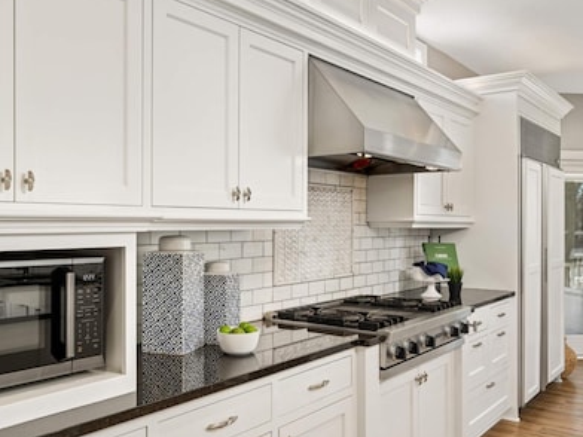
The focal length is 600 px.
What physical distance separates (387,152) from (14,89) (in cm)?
172

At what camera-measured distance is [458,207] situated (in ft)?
14.3

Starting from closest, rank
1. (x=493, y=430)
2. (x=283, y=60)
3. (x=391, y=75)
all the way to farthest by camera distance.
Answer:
(x=283, y=60) → (x=391, y=75) → (x=493, y=430)

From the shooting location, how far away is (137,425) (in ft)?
5.50

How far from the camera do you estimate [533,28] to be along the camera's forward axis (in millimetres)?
4438

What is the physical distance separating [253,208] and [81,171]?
0.84m

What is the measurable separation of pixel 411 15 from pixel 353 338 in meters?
2.21

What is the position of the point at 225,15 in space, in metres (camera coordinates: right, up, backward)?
(-0.25, 0.77, -2.31)

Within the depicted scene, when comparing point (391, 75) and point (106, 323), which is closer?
point (106, 323)

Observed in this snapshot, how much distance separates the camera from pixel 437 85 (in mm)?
3886

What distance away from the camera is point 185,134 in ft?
7.05

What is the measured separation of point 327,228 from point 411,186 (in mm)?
634

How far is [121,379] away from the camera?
181 cm

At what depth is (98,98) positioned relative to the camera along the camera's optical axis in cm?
182

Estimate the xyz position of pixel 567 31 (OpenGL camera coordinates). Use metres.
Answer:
(2.08, 1.41, -4.53)

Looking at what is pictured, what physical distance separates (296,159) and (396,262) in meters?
1.86

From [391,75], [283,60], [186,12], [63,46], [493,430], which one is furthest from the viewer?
[493,430]

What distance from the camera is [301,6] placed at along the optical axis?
2.59 metres

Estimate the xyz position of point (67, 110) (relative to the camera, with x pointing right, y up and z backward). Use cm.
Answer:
(-64, 31, -173)

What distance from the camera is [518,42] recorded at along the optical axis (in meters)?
4.73

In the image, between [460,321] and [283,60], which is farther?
[460,321]

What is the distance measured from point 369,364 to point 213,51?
1.46 metres

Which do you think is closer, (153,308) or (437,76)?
(153,308)
